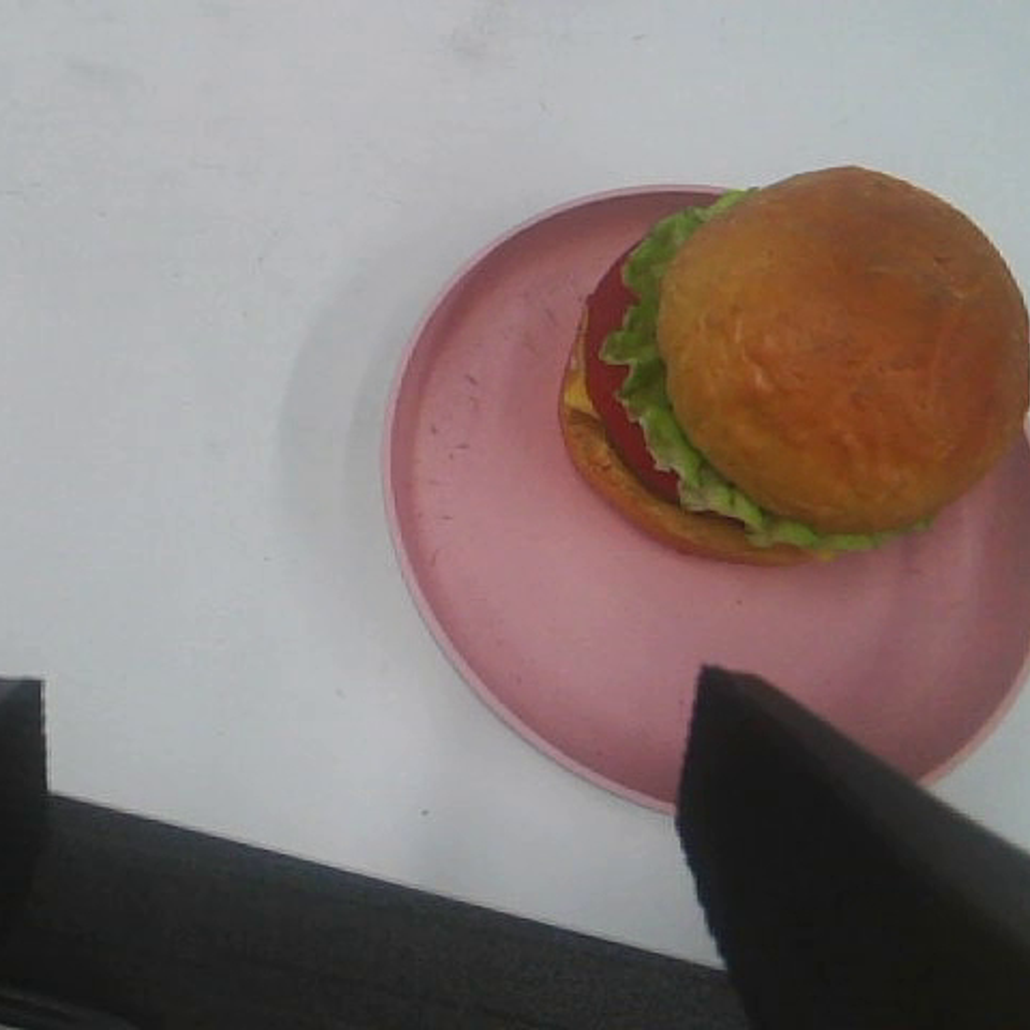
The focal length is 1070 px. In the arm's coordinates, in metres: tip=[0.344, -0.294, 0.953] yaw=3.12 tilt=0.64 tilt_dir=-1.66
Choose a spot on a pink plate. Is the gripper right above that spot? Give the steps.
Pink plate: pixel (539, 623)
Spot straight below the gripper: (311, 765)
Error right in the picture ≈ 0.071 m
Error up in the picture ≈ 0.044 m
Picture right, in the arm's axes = (cos(yaw), sin(yaw)) = (cos(3.12), sin(3.12)) = (-1.000, 0.022)
Picture up, in the arm's axes = (-sin(yaw), cos(yaw)) = (-0.022, -1.000)
Move = error right × picture right + error up × picture up = 0.071 × (-1.000, 0.022) + 0.044 × (-0.022, -1.000) = (-0.072, -0.042) m
Target = tip + move = (0.344, -0.294) + (-0.072, -0.042) = (0.272, -0.336) m
Length of the move = √((-0.072)² + (-0.042)²) = 0.083 m
Lined up (within 0.02 m)? 0.083 ≥ 0.02, so no
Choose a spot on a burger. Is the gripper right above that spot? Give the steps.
Burger: pixel (807, 361)
Spot straight below the gripper: (311, 765)
Error right in the picture ≈ 0.119 m
Error up in the picture ≈ 0.097 m
Picture right, in the arm's axes = (cos(yaw), sin(yaw)) = (cos(3.12), sin(3.12)) = (-1.000, 0.022)
Picture up, in the arm's axes = (-sin(yaw), cos(yaw)) = (-0.022, -1.000)
Move = error right × picture right + error up × picture up = 0.119 × (-1.000, 0.022) + 0.097 × (-0.022, -1.000) = (-0.121, -0.094) m
Target = tip + move = (0.344, -0.294) + (-0.121, -0.094) = (0.223, -0.388) m
Length of the move = √((-0.121)² + (-0.094)²) = 0.153 m
Lined up (within 0.02 m)? 0.153 ≥ 0.02, so no
